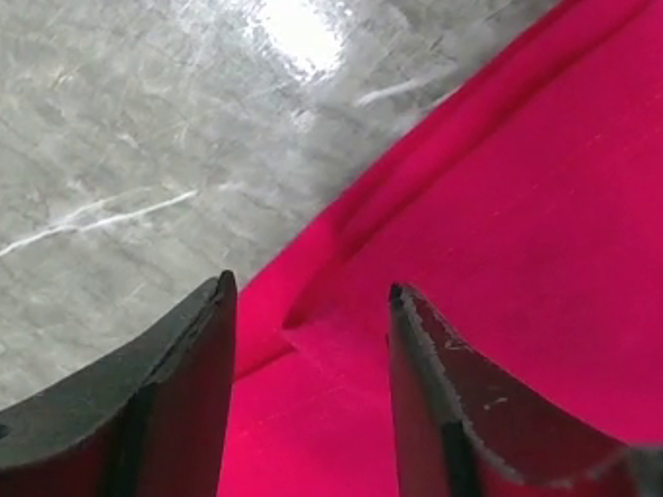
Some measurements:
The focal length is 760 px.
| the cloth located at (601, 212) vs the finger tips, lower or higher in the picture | Higher |
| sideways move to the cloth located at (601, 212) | Right by 6.4 cm |
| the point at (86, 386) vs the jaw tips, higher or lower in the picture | Lower |
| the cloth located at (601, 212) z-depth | 17.1 cm |
